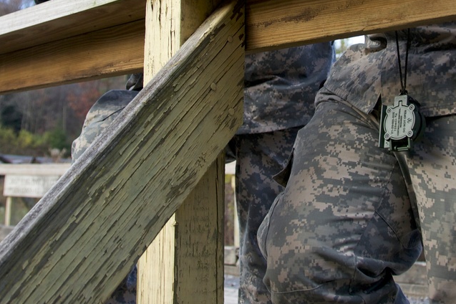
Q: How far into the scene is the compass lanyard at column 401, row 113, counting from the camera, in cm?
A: 186.6 cm.
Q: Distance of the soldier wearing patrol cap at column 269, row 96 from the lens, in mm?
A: 2580 mm.
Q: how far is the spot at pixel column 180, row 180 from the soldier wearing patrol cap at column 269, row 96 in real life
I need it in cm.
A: 94.7 cm.
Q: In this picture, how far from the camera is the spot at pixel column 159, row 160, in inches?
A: 63.5 in.
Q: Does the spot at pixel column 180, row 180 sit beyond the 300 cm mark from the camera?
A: No.
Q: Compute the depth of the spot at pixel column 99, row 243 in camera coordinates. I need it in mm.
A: 1510 mm.
